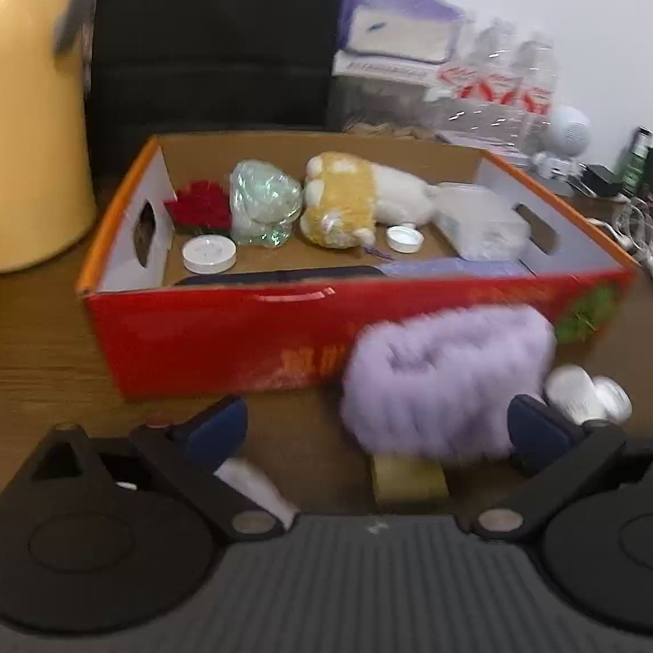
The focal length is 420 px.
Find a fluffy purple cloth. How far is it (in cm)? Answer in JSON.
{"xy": [430, 386], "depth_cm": 16.5}
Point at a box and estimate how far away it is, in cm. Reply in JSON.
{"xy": [166, 337], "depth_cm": 16.7}
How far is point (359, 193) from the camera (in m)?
0.323
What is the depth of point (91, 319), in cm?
14.9
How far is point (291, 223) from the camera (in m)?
0.320
